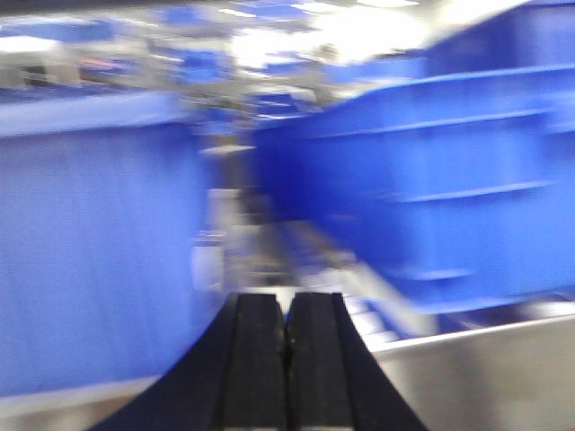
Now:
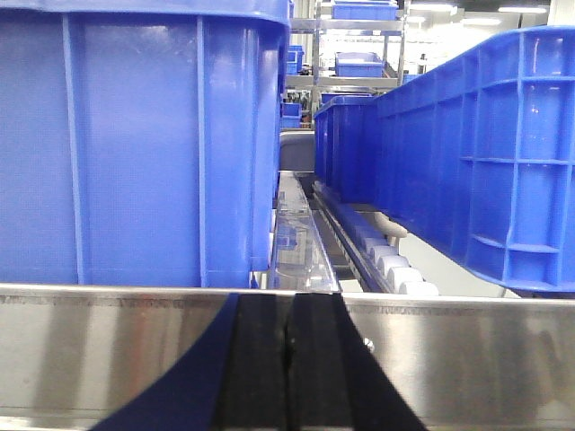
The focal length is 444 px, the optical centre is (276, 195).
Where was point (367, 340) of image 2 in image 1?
hidden
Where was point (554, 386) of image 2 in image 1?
[502, 403]
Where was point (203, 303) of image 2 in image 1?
hidden
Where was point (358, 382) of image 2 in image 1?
on the gripper
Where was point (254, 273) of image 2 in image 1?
hidden
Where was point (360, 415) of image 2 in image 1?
on the gripper
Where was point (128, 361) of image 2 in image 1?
out of view
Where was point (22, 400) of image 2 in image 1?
out of view
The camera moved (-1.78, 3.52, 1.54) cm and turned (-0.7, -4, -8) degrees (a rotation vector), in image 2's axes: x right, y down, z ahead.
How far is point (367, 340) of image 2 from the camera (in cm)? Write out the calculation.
Match in image 1: hidden, so can't triangulate
Depth by eye ≈ 24.1 cm
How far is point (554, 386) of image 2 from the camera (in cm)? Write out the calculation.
Match in image 1: (502, 403)
Lens distortion: small
Without the rotation = (502, 403) rotated by (0.7, 4, 8) degrees = (509, 436)
Disparity in y = 436 − 386 = 50 px
Pixels from centre = 436 − 195 = 241 px
Depth = (focal length × move down − pixels from centre × move ahead) / disparity = (444 × 3.52 − 241 × 1.54) / 50 = (1562.88 − 371.14) / 50 = 1191.74 / 50 = 23.8 cm
